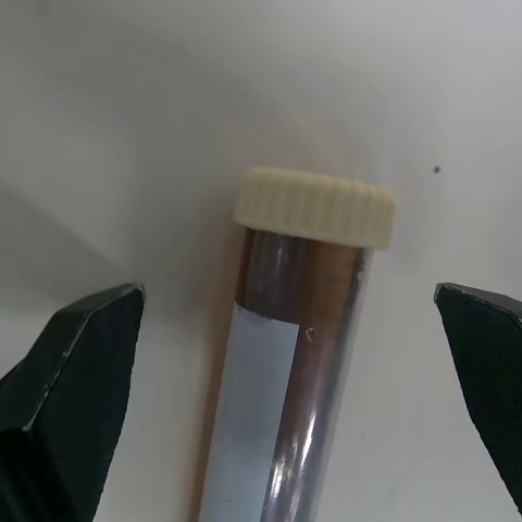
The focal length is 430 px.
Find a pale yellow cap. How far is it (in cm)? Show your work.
Pixel: (315, 206)
Opposite edges: (237, 194), (393, 220)
Apparent size = sqrt((393 - 237)^2 + (220 - 194)^2) = 158 px
Actual size: about 3.7 cm
Depth = focal length * actual size / apparent size = 430 * 3.7 / 158 = 10.1 cm
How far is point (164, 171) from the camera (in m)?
0.104
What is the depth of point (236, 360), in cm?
10.4
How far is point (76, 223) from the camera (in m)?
0.102
